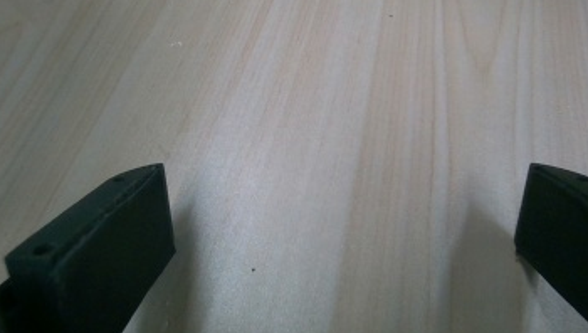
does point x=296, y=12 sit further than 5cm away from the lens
yes
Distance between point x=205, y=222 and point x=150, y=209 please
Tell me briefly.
The actual distance between point x=205, y=222 and point x=150, y=209 is close to 2.5cm.
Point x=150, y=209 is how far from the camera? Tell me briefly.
Looking through the camera, point x=150, y=209 is about 7.8cm away.
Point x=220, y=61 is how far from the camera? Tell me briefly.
The z-distance from the camera to point x=220, y=61 is 12.5cm.
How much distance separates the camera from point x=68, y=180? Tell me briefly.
The camera is separated from point x=68, y=180 by 10.8cm.
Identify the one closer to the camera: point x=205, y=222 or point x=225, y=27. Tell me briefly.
Between point x=205, y=222 and point x=225, y=27, the one more in the foreground is point x=205, y=222.
